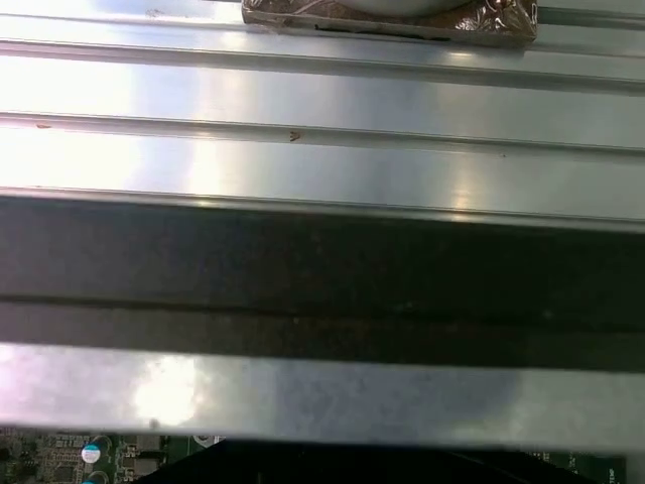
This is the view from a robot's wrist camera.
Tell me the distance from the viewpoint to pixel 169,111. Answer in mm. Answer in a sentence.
The camera sees pixel 169,111 at a depth of 211 mm.
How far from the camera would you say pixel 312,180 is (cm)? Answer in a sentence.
Pixel 312,180 sits 21.2 cm from the camera.
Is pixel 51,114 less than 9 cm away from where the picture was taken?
Nope
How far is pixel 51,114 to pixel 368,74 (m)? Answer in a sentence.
A string stretched from pixel 51,114 to pixel 368,74 would measure 0.169 m.
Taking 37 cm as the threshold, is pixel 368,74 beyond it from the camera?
Nope
